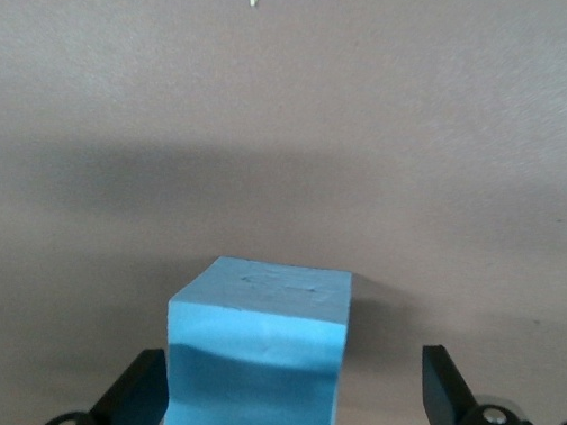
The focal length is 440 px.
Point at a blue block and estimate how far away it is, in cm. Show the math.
Position in the image: (258, 328)
Opposite edges: (168, 354), (338, 376)
Span in the image = sqrt((338 - 168)**2 + (376 - 354)**2) = 171 px
Real span ~ 5.7 cm
Depth = focal length * real span / span in the image = 440 * 5.7 / 171 = 14.7 cm
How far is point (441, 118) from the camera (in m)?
0.186
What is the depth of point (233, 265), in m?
0.192
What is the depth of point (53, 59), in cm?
19.7
